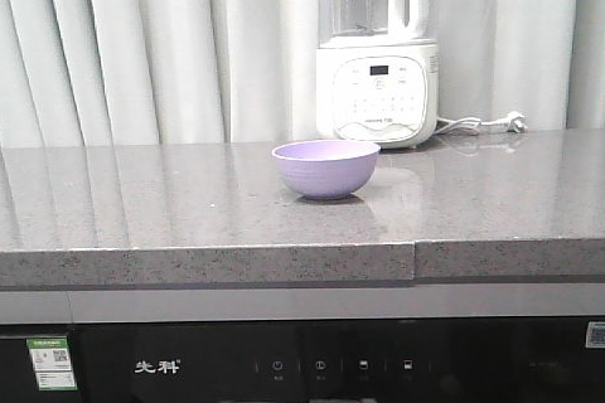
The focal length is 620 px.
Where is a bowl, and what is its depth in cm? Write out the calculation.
Pixel: (325, 169)
Endpoints: (279, 170), (372, 170)
Span in the image = 372 - 279 = 93 px
True span ~ 11.3 cm
Distance from the camera = focal length * true span / span in the image = 620 * 11.3 / 93 = 75.3 cm
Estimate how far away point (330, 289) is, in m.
0.65
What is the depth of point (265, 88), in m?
1.20
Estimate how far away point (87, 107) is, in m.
1.24
